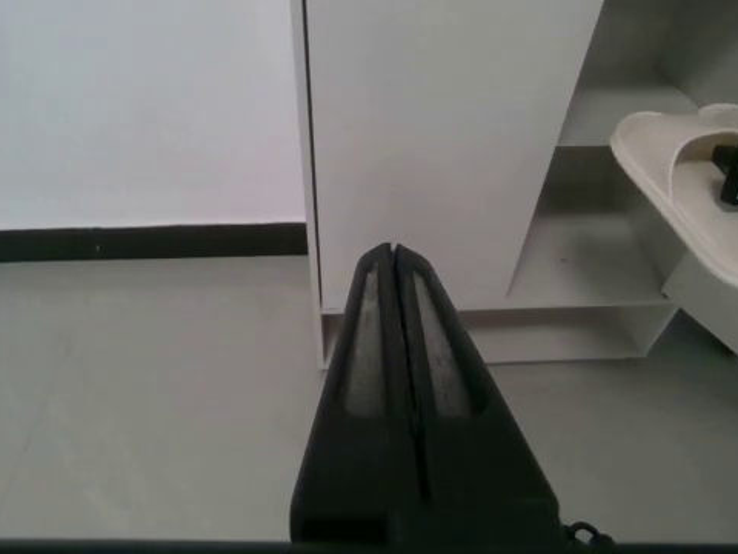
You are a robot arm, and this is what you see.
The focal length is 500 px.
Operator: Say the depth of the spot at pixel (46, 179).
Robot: 714 millimetres
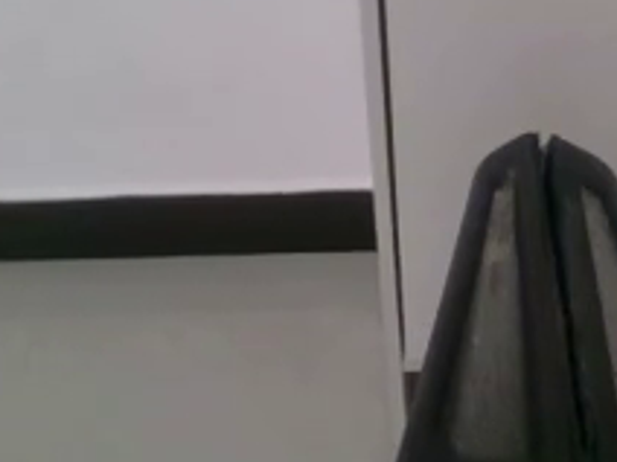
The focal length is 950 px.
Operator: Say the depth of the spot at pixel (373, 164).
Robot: 473 millimetres
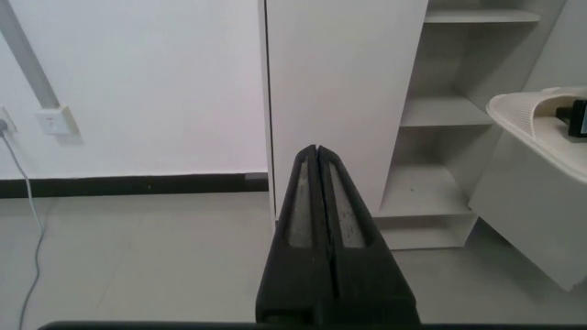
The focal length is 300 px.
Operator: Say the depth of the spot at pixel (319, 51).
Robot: 439 millimetres
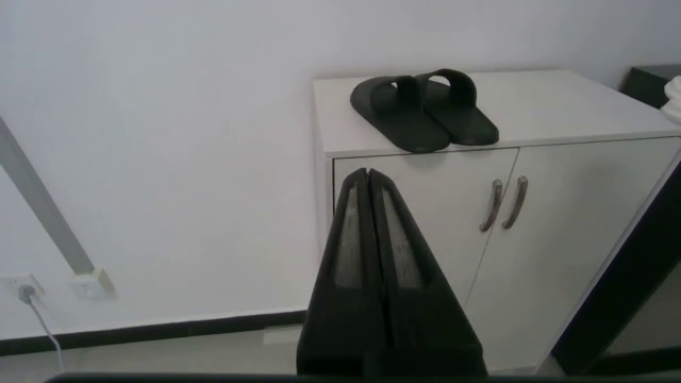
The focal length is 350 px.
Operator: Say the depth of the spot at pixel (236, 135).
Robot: 639 millimetres
